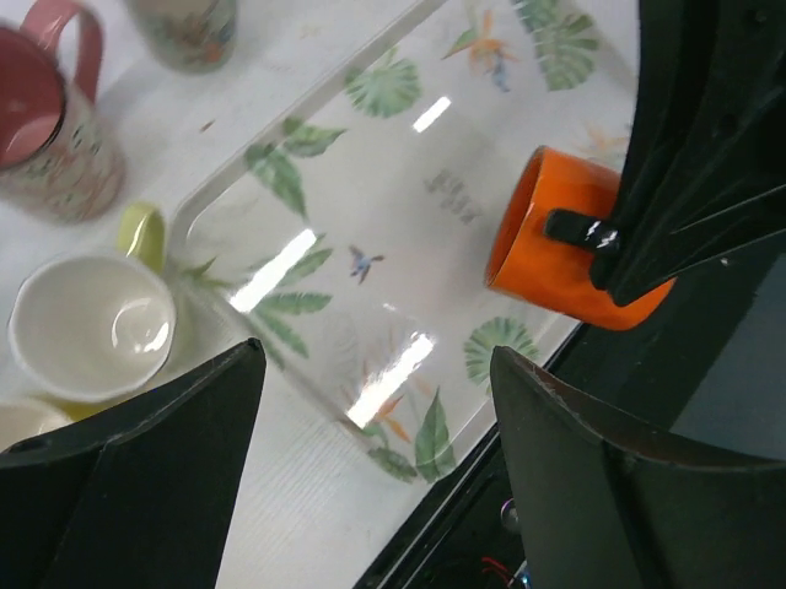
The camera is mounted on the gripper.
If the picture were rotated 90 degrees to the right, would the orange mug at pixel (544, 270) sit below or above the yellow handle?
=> below
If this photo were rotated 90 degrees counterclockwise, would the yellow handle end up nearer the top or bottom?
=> bottom
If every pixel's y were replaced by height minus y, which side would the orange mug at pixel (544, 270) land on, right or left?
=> right
